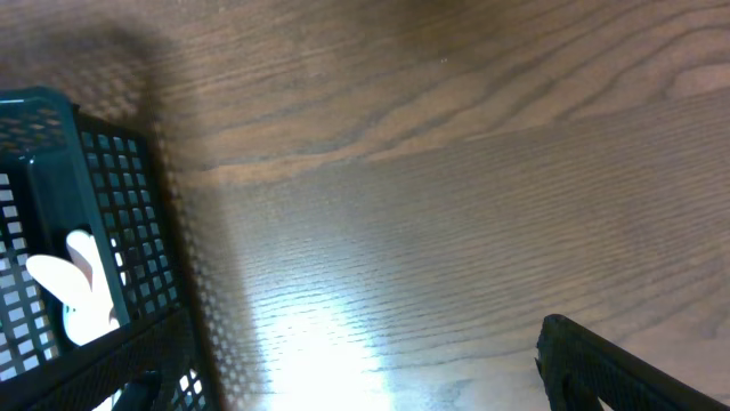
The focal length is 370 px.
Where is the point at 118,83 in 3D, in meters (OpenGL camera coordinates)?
(-0.188, 0.093, -0.283)

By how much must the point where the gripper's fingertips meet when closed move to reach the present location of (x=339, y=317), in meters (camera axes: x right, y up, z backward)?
(-0.017, -0.054, -0.193)

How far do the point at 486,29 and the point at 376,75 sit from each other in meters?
0.084

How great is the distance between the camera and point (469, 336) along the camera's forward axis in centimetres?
28.3

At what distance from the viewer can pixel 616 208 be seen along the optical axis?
267mm

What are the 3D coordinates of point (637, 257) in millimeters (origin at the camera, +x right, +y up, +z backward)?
(202, -39, -269)

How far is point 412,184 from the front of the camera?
27.6cm

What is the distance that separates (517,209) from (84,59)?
34.9cm

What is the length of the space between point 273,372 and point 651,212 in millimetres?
311

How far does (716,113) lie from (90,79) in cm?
46.1

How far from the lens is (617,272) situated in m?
0.271

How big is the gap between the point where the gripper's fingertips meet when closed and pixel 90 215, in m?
0.184

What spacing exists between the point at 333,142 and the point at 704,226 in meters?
0.276

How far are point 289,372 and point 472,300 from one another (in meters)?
0.156

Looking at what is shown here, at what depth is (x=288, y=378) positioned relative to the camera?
11.62 inches

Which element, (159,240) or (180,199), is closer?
(159,240)

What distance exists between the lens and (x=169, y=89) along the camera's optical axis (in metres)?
0.281

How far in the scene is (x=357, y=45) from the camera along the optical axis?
269 millimetres

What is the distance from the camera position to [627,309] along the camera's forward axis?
27.3cm

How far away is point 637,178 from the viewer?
26.5 centimetres

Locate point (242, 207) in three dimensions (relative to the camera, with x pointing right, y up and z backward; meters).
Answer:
(-0.092, -0.003, -0.286)

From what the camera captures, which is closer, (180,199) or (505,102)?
(505,102)

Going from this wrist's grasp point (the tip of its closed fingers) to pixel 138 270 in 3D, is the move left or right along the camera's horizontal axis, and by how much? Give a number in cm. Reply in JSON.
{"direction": "left", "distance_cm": 14.2}

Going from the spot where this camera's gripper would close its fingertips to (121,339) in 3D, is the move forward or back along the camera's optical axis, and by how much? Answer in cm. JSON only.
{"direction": "back", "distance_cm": 1.7}
